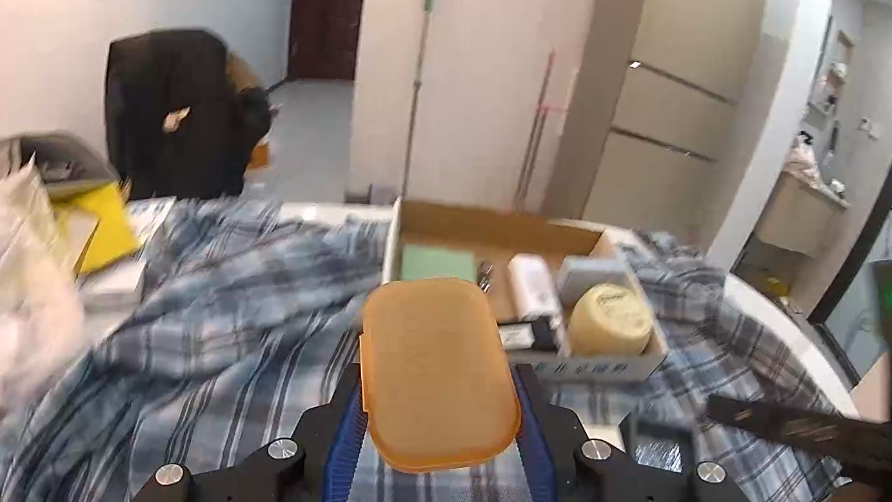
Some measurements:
Turn this picture through a full turn: is the plaid cloth @ (181, 351) then on the right or left of it?
A: left
B: right
A: left

If an object at the centre and the plaid cloth @ (181, 351) were listed from right to left, would the plaid cloth @ (181, 351) be listed after or before the centre object?
A: after
B: before
A: after

